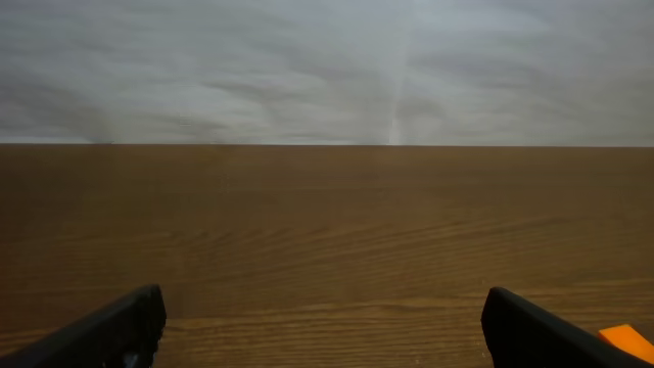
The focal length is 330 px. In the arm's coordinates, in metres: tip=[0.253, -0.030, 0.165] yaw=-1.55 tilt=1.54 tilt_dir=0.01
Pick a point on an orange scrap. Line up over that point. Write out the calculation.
Orange scrap: pixel (624, 338)
Where the gripper would land: below the picture
Gap right in the picture ~ 0.282 m
Gap up in the picture ~ 0.145 m
Picture right, in the arm's axes = (cos(yaw), sin(yaw)) = (cos(-1.55), sin(-1.55)) = (0.021, -1.000)
Picture up, in the arm's axes = (-sin(yaw), cos(yaw)) = (1.000, 0.021)
Move = gap right * picture right + gap up * picture up = 0.282 * (0.021, -1.000) + 0.145 * (1.000, 0.021) = (0.151, -0.279) m
New position = tip + move = (0.253, -0.030) + (0.151, -0.279) = (0.404, -0.309) m
Length of the move = sqrt(0.151**2 + (-0.279)**2) = 0.317 m
Lined up to begin with (within 0.02 m)? 0.317 >= 0.02, so no
